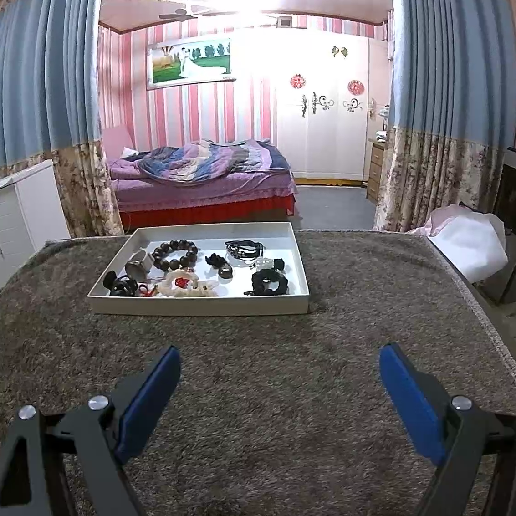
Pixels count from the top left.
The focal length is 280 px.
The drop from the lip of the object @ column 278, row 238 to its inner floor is 3 cm.
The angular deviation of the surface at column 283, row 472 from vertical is 90 deg.
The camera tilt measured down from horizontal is 31 deg.
